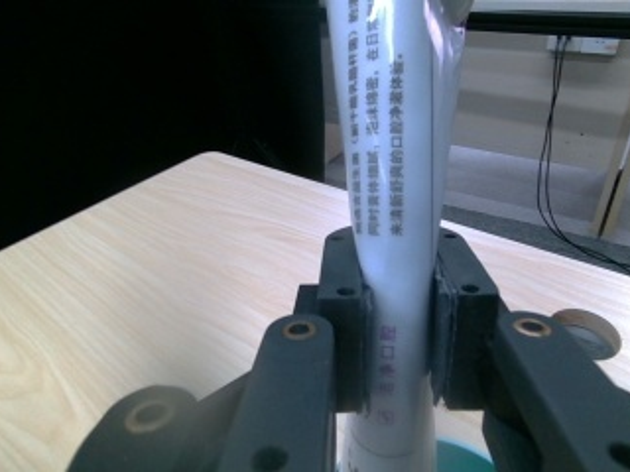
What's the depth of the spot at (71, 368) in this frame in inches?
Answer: 13.7 inches.
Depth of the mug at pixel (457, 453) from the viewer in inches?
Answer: 6.1 inches.
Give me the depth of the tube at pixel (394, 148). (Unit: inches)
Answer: 3.0 inches.
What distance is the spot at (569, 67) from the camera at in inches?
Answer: 45.6 inches.
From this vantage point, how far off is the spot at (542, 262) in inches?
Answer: 14.4 inches.
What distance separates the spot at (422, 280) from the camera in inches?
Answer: 3.2 inches.
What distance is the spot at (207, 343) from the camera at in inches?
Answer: 13.7 inches.
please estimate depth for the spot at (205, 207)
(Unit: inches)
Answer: 20.9 inches.
